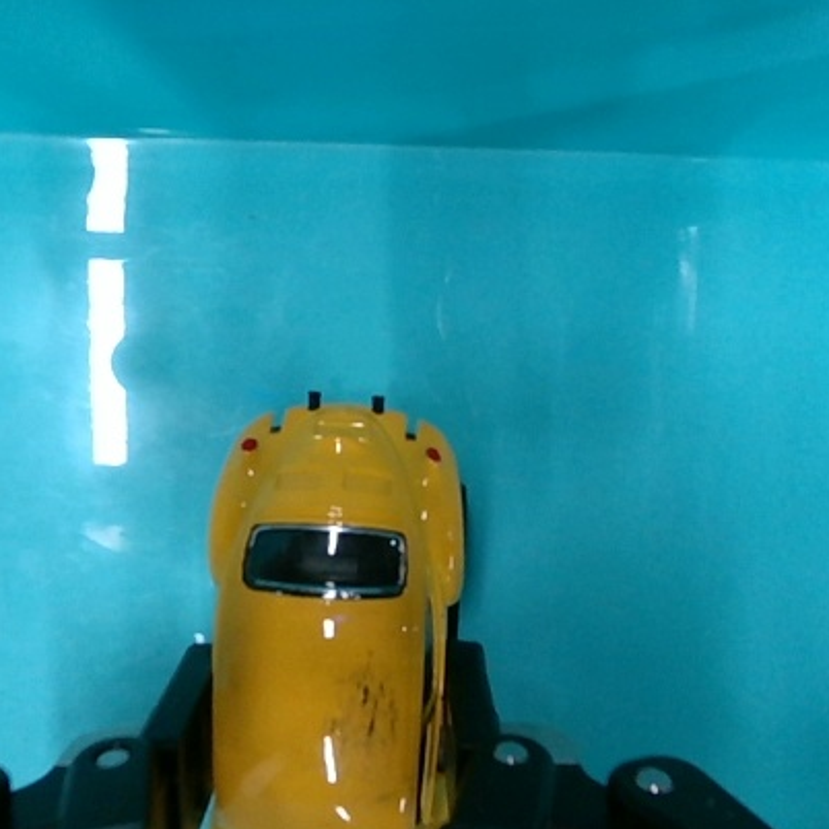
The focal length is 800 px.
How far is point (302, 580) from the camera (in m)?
0.128
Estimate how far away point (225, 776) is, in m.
0.128
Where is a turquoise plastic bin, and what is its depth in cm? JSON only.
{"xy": [644, 180], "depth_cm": 18.3}
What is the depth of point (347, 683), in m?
0.125
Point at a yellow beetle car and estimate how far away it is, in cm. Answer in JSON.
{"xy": [337, 518], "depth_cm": 13.0}
